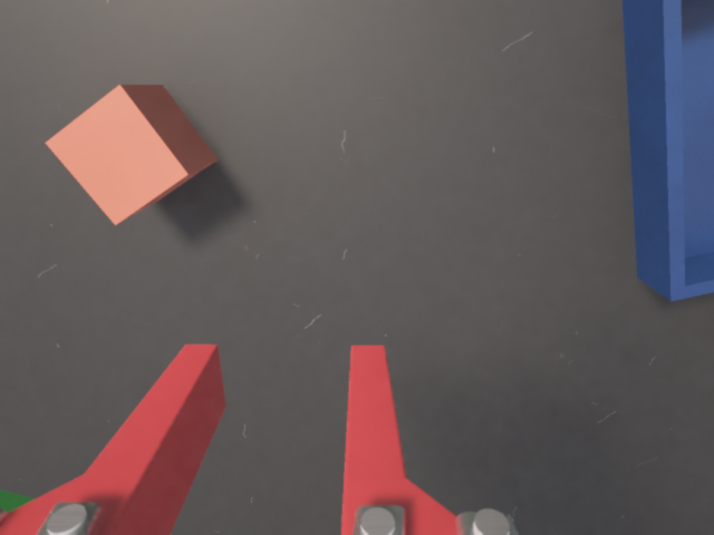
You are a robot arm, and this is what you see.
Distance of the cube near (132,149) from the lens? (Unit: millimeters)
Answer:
202mm.
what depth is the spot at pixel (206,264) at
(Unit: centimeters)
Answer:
26.8cm.
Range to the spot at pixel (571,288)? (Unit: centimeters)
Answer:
27.0cm.
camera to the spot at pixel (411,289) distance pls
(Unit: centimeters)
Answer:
27.2cm.
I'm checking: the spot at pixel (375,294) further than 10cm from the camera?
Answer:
Yes.
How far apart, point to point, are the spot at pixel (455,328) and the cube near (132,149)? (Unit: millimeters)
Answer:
197mm.
